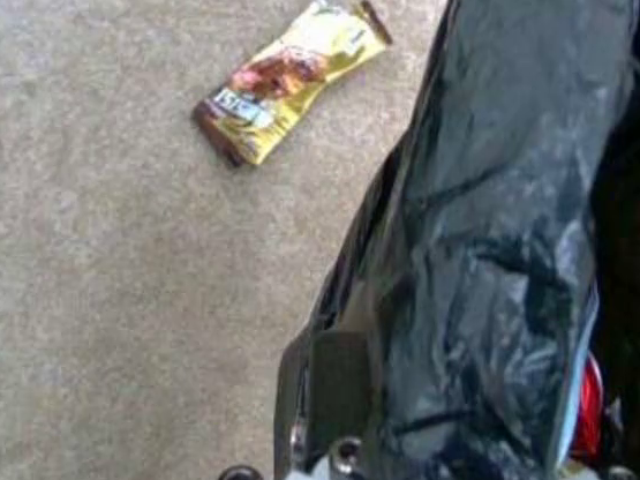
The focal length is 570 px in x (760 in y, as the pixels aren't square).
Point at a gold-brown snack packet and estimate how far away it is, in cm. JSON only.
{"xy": [288, 82], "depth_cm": 53.6}
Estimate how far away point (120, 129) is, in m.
0.482
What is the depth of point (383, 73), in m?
0.603
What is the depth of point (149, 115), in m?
0.495
